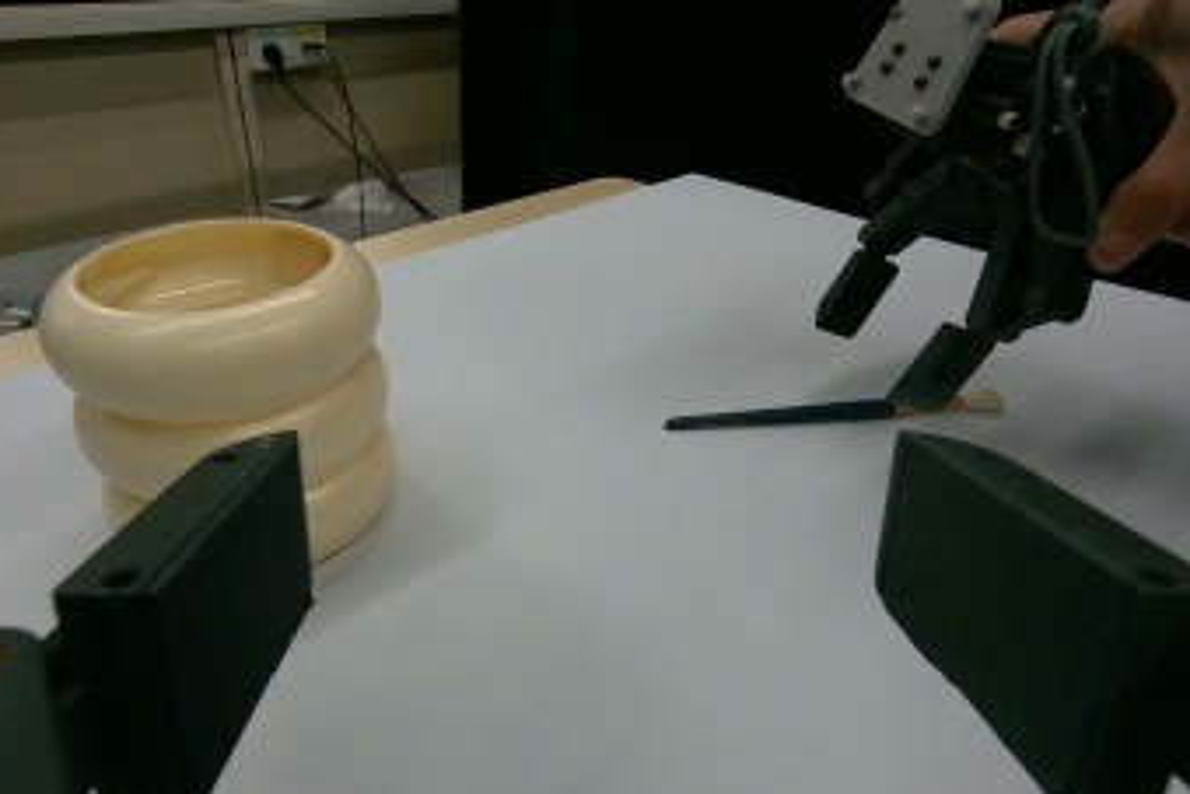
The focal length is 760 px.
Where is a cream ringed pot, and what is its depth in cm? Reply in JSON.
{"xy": [208, 323], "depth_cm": 21.0}
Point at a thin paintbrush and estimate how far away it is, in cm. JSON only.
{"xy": [985, 403], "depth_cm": 37.4}
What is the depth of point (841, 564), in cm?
27.6
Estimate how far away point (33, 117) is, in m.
1.339
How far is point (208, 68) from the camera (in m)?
1.456
